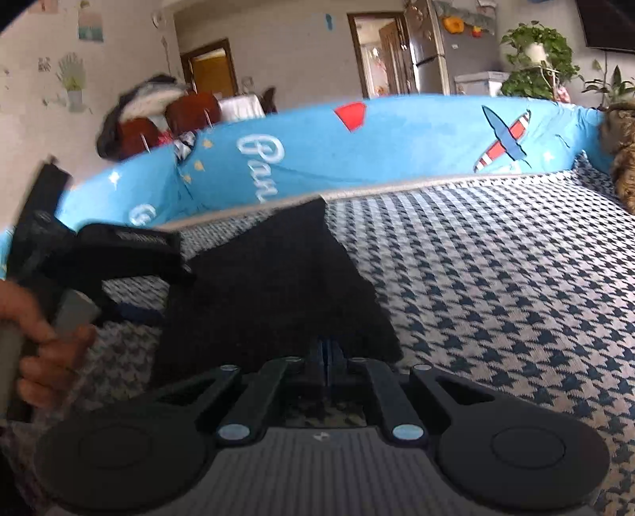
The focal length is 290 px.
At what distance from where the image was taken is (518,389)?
5.89 inches

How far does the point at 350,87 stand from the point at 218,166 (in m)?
3.948

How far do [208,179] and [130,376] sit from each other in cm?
41.3

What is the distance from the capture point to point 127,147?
1465 mm

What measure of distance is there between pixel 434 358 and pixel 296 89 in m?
4.310

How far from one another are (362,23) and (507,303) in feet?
15.564

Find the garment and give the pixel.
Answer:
(270, 285)

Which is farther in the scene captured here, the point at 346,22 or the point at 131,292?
the point at 346,22

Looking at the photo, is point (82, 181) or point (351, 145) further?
point (82, 181)

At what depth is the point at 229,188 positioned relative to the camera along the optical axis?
52.9 centimetres

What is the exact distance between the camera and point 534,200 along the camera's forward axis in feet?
1.204

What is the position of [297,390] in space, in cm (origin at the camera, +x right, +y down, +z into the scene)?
(-0.7, 3.6, 8.8)

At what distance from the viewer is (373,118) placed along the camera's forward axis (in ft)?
1.580

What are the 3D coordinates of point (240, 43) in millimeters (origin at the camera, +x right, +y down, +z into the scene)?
(-1142, -3330, 3169)

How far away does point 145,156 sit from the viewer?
1.725 ft

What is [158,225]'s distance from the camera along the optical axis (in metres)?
0.554

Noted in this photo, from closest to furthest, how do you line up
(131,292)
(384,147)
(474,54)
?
(131,292)
(384,147)
(474,54)

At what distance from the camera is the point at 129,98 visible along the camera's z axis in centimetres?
126.6

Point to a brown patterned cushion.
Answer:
(623, 158)
